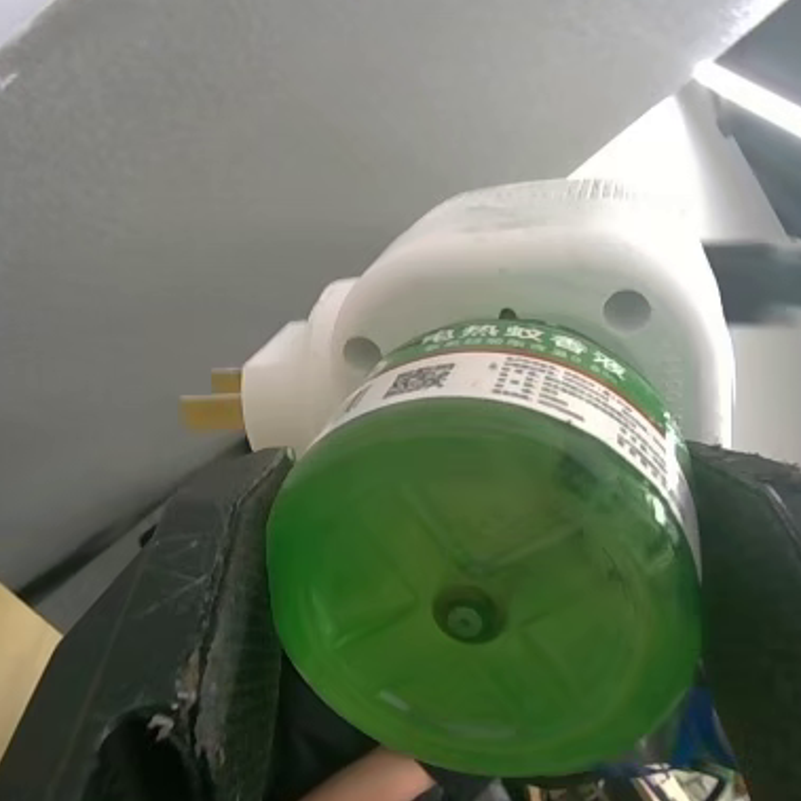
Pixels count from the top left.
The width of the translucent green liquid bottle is 42 mm.
